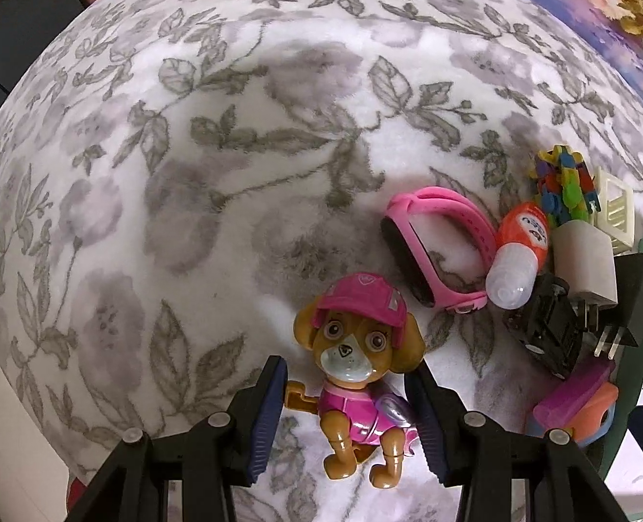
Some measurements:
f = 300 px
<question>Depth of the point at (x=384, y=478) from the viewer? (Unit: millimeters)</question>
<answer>Around 91 mm.</answer>
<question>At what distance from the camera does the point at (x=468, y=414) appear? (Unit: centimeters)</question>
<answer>Maybe 7.0 cm.</answer>
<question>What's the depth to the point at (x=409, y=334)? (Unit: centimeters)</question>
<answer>9.6 cm or so.</answer>
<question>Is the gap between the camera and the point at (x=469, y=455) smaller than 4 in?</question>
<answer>yep</answer>
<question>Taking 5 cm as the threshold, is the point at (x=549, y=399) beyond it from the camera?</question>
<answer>yep</answer>
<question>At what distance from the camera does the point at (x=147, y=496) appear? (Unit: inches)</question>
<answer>Roughly 1.8 in.</answer>
